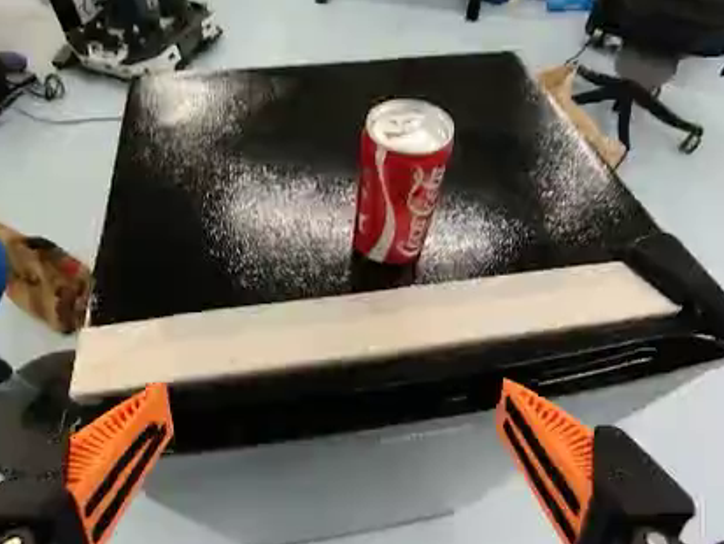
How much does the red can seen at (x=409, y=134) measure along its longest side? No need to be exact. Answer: I'd put the red can seen at (x=409, y=134) at 112 millimetres.
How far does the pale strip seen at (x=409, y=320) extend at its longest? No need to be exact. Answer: Estimated 418 millimetres.
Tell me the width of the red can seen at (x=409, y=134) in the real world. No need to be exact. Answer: Looks like 52 millimetres.
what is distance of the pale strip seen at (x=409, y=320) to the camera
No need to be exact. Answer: That's 299 millimetres.
